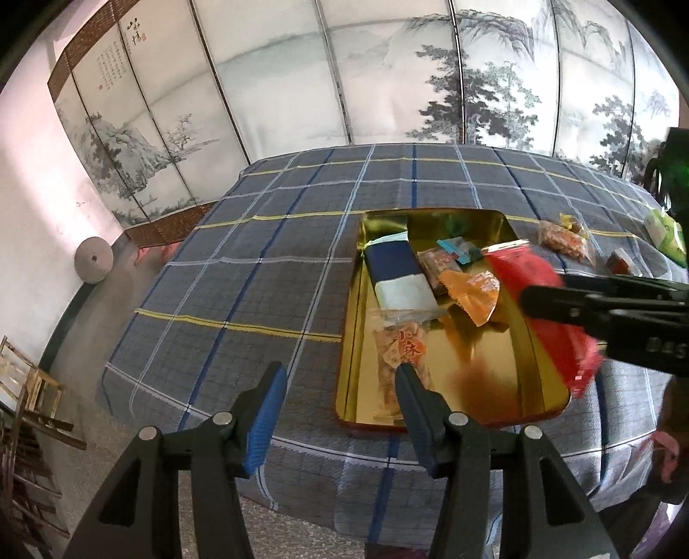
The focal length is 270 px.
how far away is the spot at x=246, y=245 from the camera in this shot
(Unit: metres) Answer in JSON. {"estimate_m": 0.406}
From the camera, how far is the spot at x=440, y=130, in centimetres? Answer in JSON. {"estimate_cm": 90.1}
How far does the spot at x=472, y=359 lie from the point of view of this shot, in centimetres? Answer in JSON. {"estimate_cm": 22.0}
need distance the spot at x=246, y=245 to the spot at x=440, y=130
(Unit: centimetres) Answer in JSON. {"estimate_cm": 98.5}
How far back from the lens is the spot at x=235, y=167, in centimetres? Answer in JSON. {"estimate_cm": 120.6}
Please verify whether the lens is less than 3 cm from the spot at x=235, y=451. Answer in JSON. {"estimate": false}
